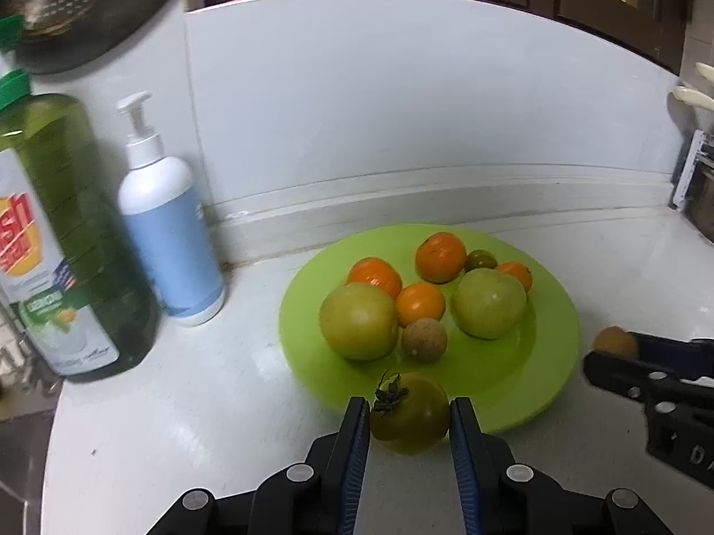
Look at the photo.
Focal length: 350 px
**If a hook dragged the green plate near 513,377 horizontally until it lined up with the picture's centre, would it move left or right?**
left

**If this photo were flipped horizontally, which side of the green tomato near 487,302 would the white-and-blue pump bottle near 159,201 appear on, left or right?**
right

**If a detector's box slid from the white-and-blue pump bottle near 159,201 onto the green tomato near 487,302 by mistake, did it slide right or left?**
right

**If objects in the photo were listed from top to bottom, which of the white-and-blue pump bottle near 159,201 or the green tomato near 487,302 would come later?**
the green tomato

